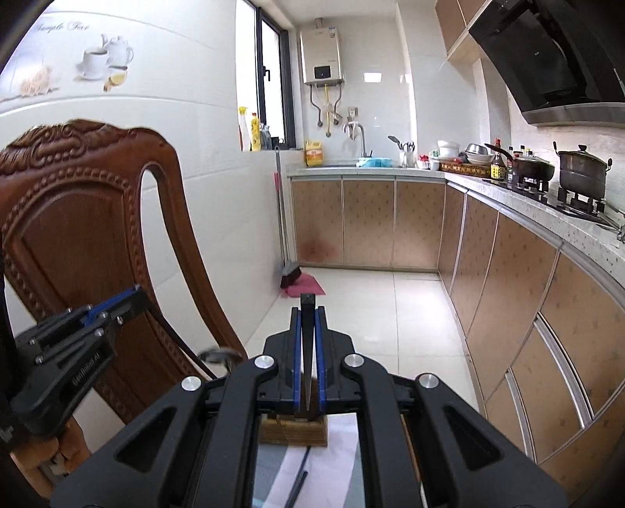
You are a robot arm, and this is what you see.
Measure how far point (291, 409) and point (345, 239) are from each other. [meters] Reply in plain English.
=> The distance from point (291, 409) to point (345, 239) is 1.842 m.
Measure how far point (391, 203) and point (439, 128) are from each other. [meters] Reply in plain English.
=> The distance from point (391, 203) to point (439, 128) is 0.766 m.
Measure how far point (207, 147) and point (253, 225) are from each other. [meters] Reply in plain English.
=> The distance from point (207, 147) to point (253, 225) is 0.522 m.
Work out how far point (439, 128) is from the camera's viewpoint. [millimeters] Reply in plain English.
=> The distance between the lens and point (439, 128) is 1502 mm.
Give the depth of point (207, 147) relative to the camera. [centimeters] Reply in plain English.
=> In this image, the depth of point (207, 147) is roughly 85.1 cm.
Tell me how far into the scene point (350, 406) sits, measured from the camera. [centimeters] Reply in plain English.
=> Point (350, 406) lies at roughly 6.3 cm from the camera.
